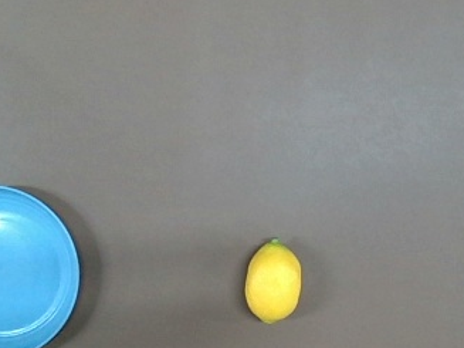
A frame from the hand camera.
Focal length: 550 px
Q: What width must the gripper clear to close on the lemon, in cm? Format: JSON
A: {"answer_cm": 5.7}
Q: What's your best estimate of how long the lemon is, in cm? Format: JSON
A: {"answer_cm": 8.8}
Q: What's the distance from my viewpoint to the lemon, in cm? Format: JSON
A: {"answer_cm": 57.7}
